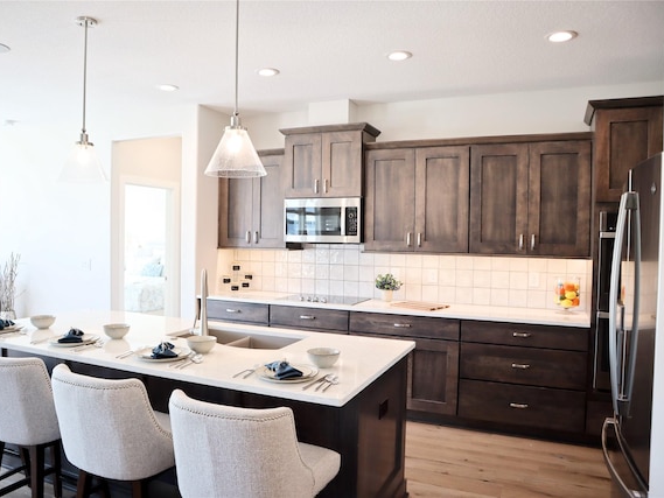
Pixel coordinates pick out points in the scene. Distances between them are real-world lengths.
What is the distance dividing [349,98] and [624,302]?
112 inches

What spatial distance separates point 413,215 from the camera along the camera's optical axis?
4287 millimetres

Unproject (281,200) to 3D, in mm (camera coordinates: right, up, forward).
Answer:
(-465, 453, 4771)

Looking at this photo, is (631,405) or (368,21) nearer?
(631,405)

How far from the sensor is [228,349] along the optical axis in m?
2.54

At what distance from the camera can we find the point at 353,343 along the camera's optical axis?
268cm

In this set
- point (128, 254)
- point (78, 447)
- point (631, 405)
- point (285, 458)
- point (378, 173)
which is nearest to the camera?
point (285, 458)

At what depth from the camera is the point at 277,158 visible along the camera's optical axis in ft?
15.8

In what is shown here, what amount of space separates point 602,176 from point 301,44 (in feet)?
7.16

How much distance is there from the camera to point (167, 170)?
20.3ft

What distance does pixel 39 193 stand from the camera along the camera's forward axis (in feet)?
18.6

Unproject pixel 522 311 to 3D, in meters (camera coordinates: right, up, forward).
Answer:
(1.47, -0.49, 4.05)

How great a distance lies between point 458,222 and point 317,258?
1447mm

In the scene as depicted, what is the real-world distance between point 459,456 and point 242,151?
242cm

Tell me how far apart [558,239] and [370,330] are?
61.7 inches

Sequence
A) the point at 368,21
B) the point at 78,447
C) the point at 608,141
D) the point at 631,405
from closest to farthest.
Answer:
1. the point at 78,447
2. the point at 631,405
3. the point at 368,21
4. the point at 608,141

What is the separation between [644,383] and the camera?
2192mm

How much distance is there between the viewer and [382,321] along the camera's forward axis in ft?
13.4

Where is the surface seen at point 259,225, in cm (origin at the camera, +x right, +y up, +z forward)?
(-69, 22, 488)

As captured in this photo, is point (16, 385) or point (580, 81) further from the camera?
point (580, 81)

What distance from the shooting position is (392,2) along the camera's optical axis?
8.75ft

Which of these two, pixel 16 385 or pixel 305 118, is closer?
pixel 16 385

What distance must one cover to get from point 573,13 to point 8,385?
3245 millimetres
